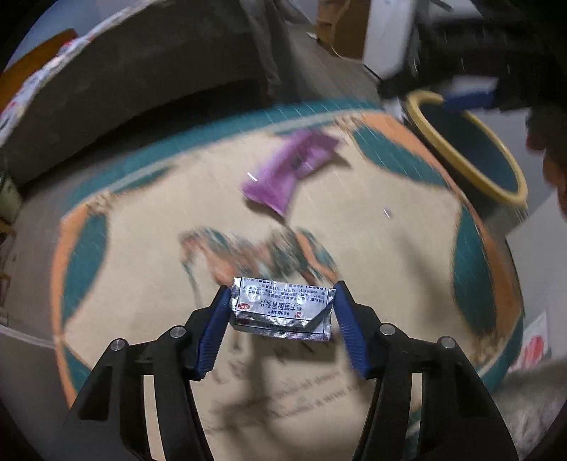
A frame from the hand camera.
Between pixel (159, 122) and pixel (130, 171), the one that lies farther from the camera is pixel (159, 122).
Pixel (343, 292) lies at roughly 10.3 centimetres from the camera.
From the viewpoint of this photo, pixel (281, 354) is 13.6 centimetres away.
The estimated depth of pixel (395, 179) from the camera is 20.3 centimetres.
Between pixel (373, 190) and pixel (343, 292), the distance is 13.3 centimetres.
The estimated depth of pixel (373, 190) from the camera is 19.9 centimetres.
